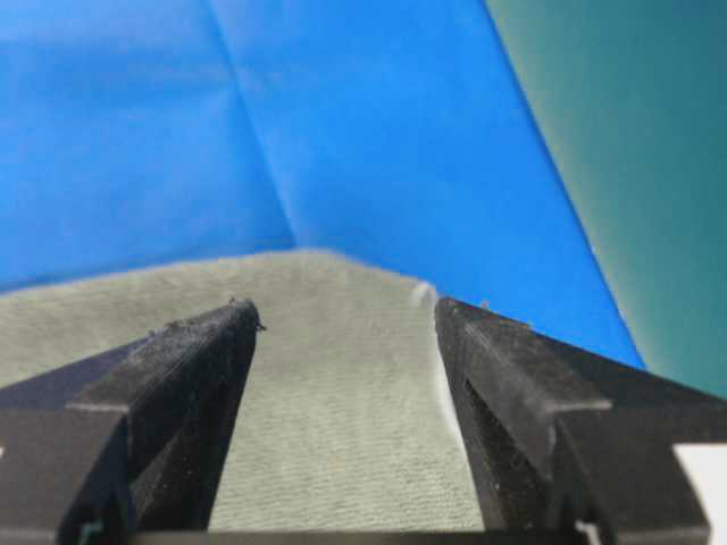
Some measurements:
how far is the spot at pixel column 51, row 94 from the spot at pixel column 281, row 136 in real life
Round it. 10 cm
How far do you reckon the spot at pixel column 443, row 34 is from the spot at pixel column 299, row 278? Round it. 15 cm
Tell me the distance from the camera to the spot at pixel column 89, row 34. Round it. 33 cm
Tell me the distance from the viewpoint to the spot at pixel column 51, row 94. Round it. 32 cm
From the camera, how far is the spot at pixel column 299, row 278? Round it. 30 cm
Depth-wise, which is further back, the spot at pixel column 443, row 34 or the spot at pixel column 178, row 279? the spot at pixel column 443, row 34
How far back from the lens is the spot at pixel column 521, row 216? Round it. 35 cm
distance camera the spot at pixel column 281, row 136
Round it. 33 cm
